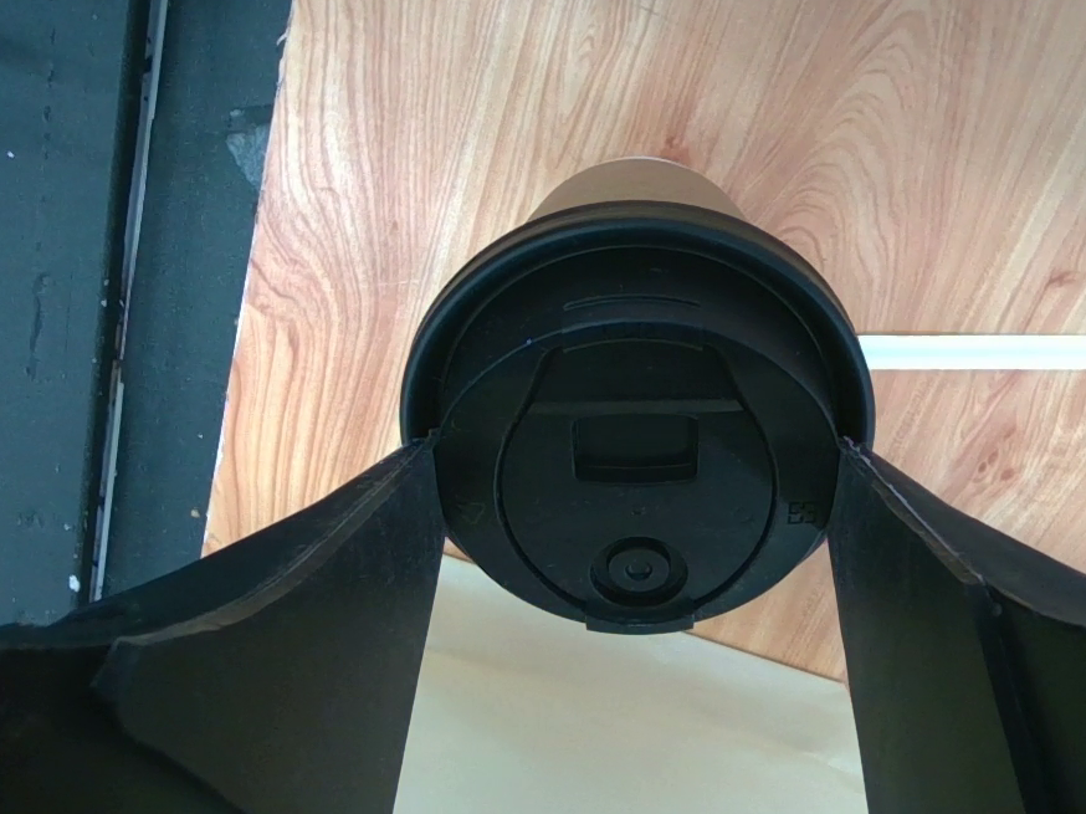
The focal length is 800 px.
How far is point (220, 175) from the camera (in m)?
0.247
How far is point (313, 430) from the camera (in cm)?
27.3
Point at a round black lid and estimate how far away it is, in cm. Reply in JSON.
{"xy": [638, 389], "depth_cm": 13.4}
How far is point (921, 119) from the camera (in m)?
0.248
